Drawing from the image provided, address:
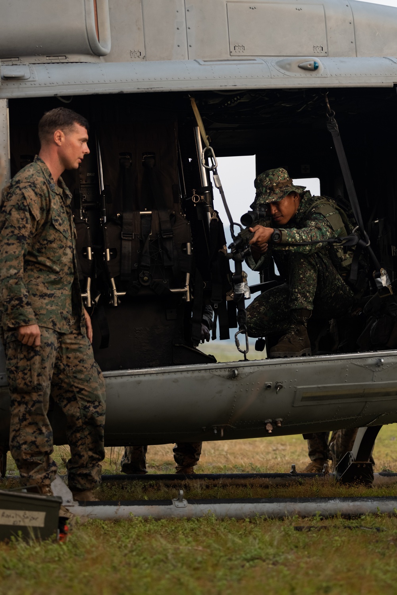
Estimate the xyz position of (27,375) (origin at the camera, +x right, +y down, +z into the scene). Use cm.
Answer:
(-86, 40, 686)

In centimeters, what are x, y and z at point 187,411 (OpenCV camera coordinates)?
(-7, 69, 824)

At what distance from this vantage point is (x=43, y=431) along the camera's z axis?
6977 mm

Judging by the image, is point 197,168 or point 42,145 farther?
point 197,168

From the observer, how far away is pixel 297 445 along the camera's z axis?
30.8 metres

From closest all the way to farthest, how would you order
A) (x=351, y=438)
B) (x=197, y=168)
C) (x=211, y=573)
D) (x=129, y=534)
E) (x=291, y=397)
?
(x=211, y=573) < (x=129, y=534) < (x=291, y=397) < (x=197, y=168) < (x=351, y=438)

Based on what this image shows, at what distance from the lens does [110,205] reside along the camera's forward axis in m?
8.85

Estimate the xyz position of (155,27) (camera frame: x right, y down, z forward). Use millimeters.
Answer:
(-298, -1853, 9305)

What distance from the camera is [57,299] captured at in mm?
7195

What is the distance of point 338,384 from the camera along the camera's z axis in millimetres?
8523

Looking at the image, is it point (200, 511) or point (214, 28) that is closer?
point (200, 511)

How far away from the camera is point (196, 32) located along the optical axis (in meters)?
9.39

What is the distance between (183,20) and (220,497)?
3.39 meters

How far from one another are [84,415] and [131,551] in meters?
1.52

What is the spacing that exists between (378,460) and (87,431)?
11.3 metres

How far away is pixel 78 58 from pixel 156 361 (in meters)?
2.07

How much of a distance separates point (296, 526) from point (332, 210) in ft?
10.4

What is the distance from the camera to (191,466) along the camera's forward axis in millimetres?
12500

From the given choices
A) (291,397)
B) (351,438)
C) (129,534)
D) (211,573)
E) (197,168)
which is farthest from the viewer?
(351,438)

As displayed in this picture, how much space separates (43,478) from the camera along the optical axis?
7.00m

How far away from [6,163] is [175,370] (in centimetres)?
157

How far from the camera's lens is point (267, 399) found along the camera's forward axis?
8383 millimetres

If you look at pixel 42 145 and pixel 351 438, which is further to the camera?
pixel 351 438
